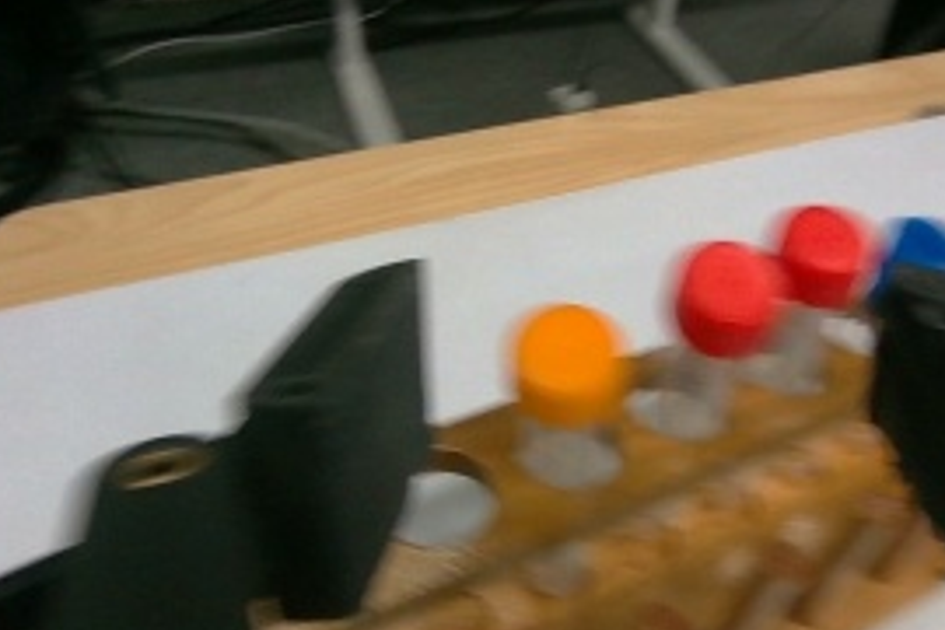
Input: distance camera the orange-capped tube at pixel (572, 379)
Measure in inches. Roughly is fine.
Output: 5 inches
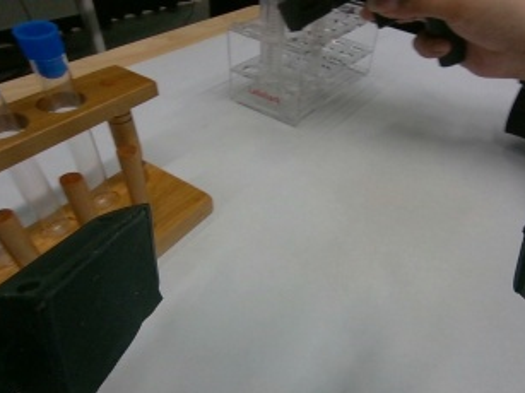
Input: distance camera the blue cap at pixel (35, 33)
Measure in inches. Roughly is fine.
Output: 6 inches
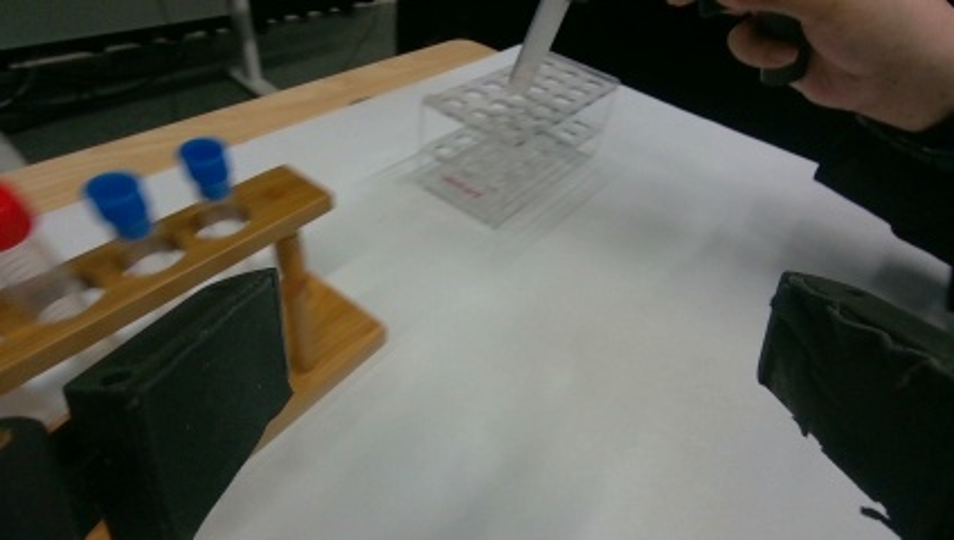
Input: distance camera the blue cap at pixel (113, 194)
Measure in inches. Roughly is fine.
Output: 6 inches
